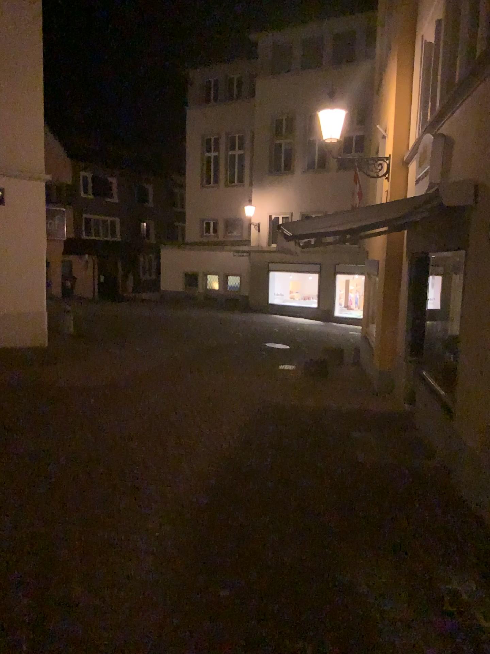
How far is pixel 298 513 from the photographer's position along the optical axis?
397 centimetres

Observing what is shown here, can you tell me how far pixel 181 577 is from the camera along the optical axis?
305 centimetres

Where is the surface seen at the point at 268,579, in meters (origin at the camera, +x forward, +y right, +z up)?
(3.04, 0.13, -1.45)

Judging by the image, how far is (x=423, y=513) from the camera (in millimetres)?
3980

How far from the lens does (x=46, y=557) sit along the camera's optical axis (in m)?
3.12

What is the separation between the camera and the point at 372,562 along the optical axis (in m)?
3.26

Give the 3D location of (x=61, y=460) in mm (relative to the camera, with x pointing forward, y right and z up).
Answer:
(4621, -1547, -1185)

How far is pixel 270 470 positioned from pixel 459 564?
76.5 inches

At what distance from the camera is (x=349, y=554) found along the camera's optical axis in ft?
11.0

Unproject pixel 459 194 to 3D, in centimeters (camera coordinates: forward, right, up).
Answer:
(457, 180, 105)

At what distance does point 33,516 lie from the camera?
3602mm

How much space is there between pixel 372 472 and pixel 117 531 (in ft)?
7.70

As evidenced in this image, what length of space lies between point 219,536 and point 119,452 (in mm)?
1691

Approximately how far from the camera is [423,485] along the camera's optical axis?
14.9 ft

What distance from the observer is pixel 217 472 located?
15.7 ft
